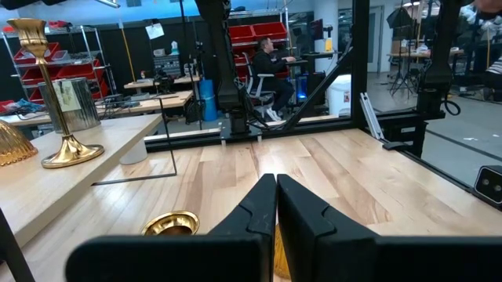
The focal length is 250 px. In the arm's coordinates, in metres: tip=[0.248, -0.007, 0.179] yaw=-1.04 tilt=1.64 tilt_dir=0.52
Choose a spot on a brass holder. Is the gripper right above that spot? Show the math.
Brass holder: pixel (75, 153)
Where the gripper would land: below the image
Gap right in the image ≈ -0.236 m
Gap up in the image ≈ 0.201 m
Image right, in the arm's axes = (cos(yaw), sin(yaw)) = (cos(-1.04), sin(-1.04)) = (0.506, -0.862)
Image up, in the arm's axes = (-sin(yaw), cos(yaw)) = (0.862, 0.506)
Move = gap right * image right + gap up * image up = -0.236 * (0.506, -0.862) + 0.201 * (0.862, 0.506) = (0.054, 0.305) m
Goal = tip + move = (0.248, -0.007) + (0.054, 0.305) = (0.302, 0.298) m
Distance to move = sqrt(0.054^2 + 0.305^2) = 0.310 m
Lined up (within 0.02 m)? 0.310 >= 0.02, so no
